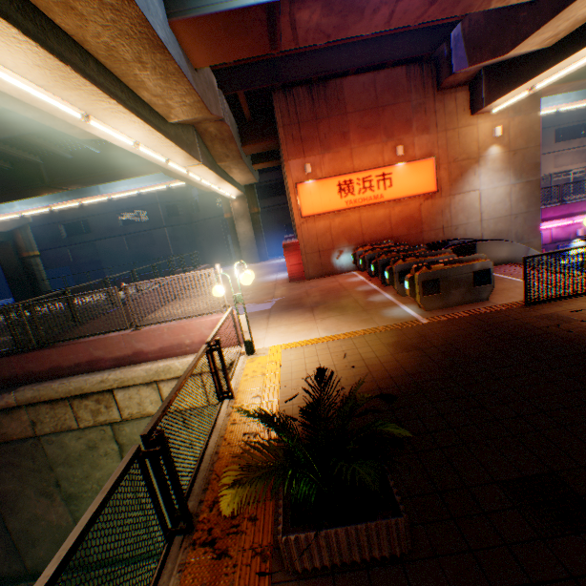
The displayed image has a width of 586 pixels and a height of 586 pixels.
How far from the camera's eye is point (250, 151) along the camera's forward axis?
18768mm

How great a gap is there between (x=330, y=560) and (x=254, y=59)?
14.5 metres

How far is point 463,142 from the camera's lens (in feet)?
47.8

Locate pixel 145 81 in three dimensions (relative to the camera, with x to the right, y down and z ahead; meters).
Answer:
(-3.54, -5.08, 7.38)

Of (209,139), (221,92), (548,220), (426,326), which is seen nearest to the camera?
(426,326)

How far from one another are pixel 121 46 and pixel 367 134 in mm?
11196

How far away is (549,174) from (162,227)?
163ft

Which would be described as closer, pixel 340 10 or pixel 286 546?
pixel 286 546

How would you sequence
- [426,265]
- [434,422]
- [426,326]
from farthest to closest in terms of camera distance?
[426,265]
[426,326]
[434,422]

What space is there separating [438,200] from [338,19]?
9.80 meters

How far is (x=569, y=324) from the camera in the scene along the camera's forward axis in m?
5.96

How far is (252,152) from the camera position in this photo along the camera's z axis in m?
19.1

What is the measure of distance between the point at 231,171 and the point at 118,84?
41.5 ft

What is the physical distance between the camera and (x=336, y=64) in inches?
545

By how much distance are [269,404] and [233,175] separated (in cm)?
1869

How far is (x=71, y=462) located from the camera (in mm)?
8599

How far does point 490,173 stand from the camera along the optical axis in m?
14.9

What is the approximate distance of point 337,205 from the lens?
14904 millimetres

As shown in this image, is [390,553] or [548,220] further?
[548,220]

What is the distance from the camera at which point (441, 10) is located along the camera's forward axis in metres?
8.26

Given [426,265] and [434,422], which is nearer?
[434,422]

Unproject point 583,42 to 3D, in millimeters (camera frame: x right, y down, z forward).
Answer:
(8342, -7189, 8785)

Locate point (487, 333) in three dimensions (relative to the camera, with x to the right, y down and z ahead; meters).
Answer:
(3.99, 0.83, 6.26)
